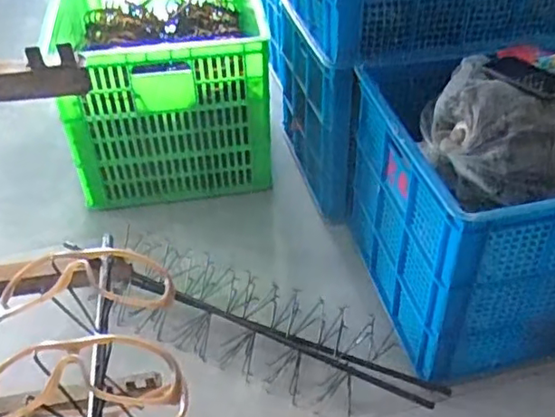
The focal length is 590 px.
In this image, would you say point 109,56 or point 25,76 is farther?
point 109,56

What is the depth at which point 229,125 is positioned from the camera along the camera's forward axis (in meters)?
1.371

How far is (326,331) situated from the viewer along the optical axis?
1.074 m

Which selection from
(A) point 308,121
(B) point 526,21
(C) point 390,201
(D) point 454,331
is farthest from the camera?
(A) point 308,121

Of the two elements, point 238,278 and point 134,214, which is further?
point 134,214

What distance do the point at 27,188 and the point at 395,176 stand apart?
96.1 cm

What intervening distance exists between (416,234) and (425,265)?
0.190ft

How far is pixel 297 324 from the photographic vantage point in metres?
1.099

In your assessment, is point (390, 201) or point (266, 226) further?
point (266, 226)

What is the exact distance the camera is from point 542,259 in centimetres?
85.9

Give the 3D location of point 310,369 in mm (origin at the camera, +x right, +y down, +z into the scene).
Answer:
(55, 268, 992)

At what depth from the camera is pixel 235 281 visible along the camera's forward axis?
3.899ft

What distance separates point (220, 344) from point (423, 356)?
0.353m

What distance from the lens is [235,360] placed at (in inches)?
40.53

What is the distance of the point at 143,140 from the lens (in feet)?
4.466

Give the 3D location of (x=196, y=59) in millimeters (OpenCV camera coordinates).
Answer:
(-173, -317, 1274)

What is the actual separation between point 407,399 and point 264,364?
24.3cm

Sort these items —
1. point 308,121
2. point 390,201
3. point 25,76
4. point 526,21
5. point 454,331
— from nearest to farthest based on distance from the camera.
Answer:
point 25,76
point 454,331
point 390,201
point 526,21
point 308,121

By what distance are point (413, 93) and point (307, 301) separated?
497 millimetres

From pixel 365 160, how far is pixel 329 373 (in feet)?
1.276

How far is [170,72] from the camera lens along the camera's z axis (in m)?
1.279

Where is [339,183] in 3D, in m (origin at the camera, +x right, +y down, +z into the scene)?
(0.147, -0.058, 1.391)

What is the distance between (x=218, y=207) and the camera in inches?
56.14
